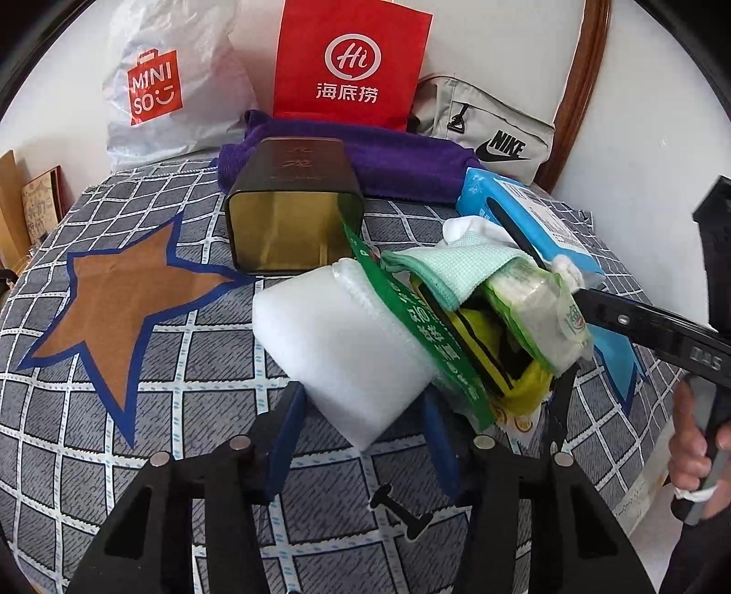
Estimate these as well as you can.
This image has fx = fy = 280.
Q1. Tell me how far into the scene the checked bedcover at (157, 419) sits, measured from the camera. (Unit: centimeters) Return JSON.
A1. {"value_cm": 10.2}

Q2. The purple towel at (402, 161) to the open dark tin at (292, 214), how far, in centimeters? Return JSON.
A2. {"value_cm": 29.7}

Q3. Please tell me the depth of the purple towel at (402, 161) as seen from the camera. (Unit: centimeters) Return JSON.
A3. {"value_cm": 36.8}

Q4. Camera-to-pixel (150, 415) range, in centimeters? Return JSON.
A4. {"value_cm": 10.2}

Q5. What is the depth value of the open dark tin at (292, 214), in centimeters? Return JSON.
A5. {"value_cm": 14.9}

